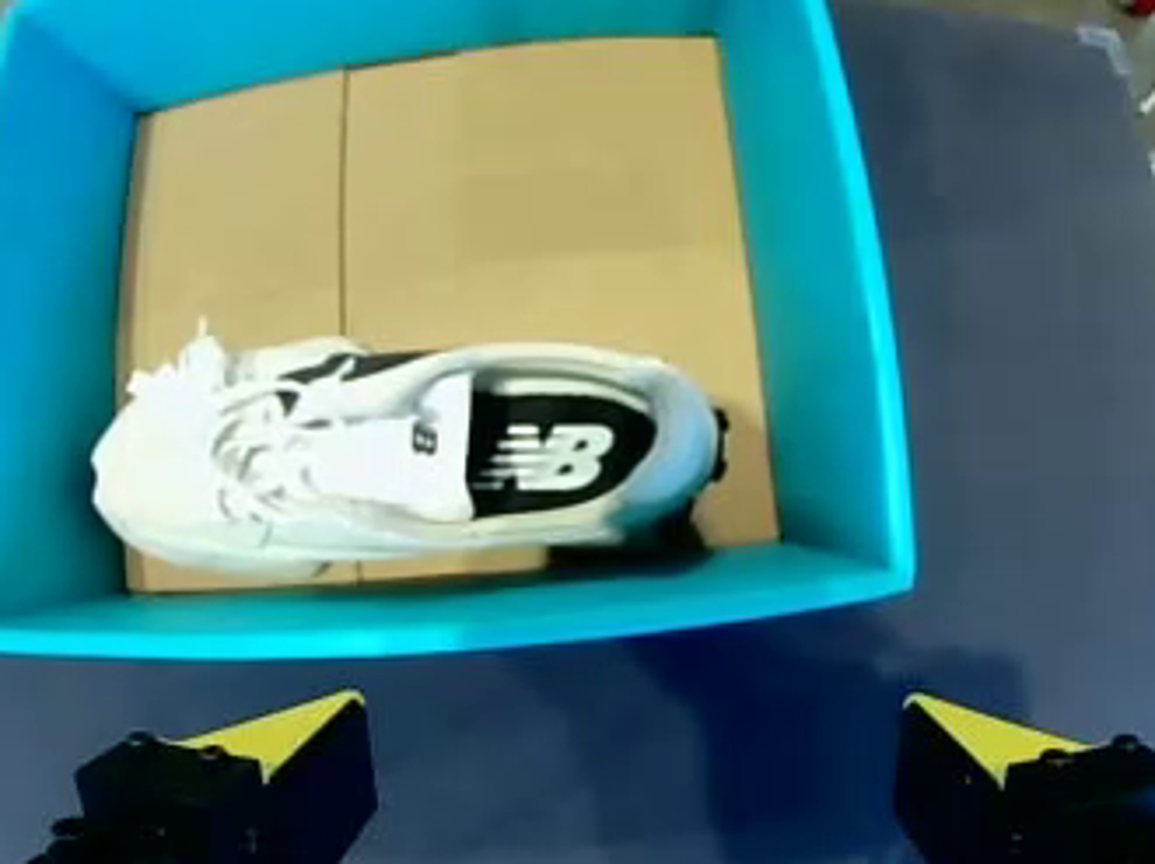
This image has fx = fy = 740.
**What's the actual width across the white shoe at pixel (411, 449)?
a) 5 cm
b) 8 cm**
b) 8 cm

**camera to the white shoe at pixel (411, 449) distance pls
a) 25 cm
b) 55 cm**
a) 25 cm

